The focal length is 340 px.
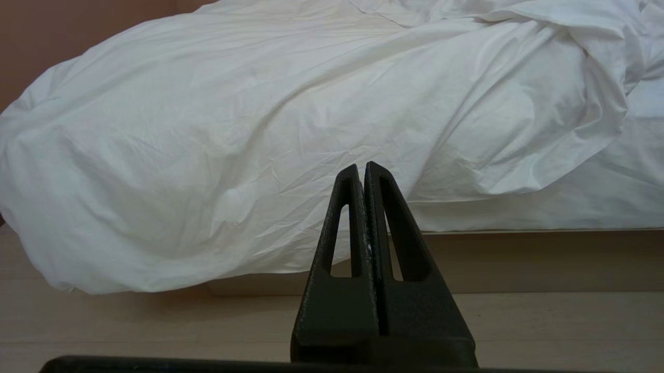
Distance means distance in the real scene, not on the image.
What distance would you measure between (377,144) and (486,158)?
16.6 centimetres

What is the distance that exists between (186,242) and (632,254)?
3.263ft

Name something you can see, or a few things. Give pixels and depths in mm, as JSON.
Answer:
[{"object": "hanging duvet", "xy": [259, 145], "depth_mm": 496}]

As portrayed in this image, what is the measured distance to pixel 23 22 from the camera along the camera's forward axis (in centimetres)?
129.9

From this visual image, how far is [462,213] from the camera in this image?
596mm

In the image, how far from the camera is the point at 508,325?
82.7 centimetres

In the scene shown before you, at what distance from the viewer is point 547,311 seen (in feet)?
2.794

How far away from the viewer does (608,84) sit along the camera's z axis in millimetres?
430

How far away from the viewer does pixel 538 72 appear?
47.5cm

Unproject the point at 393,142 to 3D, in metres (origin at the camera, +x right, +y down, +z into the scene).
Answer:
(0.085, -0.067, 0.469)

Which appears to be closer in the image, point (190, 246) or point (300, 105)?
point (300, 105)

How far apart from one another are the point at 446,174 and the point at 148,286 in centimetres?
55.9

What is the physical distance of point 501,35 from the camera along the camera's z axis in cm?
48.3

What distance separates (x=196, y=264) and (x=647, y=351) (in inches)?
40.35

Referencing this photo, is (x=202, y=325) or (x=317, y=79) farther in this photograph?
(x=202, y=325)

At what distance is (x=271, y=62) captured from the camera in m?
0.535

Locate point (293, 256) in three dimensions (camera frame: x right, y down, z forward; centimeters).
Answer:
(-6.3, 10.9, 55.7)
